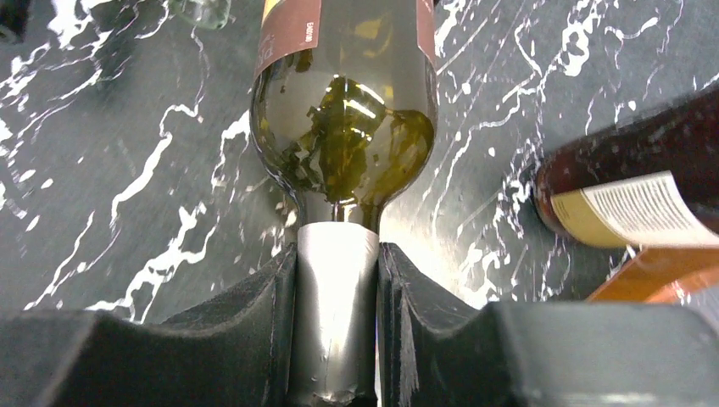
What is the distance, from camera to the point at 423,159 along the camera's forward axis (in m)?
0.141

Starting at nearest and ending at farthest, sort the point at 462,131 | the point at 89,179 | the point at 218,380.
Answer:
the point at 218,380 < the point at 89,179 < the point at 462,131

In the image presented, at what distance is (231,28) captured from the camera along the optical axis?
24.0 cm

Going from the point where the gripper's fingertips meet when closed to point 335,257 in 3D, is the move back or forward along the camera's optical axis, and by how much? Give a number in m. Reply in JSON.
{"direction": "back", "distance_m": 0.029}

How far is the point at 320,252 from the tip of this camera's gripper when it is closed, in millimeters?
28

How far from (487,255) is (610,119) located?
0.147m

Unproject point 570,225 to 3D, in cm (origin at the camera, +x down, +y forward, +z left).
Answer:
(1.2, 23.1, -13.3)

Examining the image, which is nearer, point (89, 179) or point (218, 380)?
point (218, 380)

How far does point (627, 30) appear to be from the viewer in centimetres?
28.9

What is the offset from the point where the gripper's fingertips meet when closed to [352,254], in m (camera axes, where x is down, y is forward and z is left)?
(-0.002, -0.027, -0.005)

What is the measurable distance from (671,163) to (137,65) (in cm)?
29.3

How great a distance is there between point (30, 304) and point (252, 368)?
0.212m

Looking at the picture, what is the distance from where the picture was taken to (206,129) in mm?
231

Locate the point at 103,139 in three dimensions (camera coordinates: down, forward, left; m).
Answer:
(-0.041, 0.221, 0.156)

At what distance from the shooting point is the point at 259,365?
3.23 inches

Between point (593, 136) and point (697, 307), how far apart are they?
166 mm

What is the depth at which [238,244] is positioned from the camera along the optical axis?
0.745ft

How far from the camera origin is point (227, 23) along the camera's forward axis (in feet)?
0.788

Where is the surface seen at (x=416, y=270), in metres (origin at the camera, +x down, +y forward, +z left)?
(0.019, 0.108, -0.017)

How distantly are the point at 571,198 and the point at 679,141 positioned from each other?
0.215 feet

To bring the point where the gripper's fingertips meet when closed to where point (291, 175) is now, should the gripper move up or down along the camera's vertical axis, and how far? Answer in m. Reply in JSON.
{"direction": "up", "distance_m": 0.029}

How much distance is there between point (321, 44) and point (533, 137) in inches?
7.80

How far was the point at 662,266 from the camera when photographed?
0.238 meters

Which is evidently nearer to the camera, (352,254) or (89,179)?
(352,254)

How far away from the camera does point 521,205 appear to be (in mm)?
259

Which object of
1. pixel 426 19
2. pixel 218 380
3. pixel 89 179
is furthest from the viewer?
pixel 89 179

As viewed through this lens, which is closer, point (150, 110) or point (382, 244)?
point (382, 244)
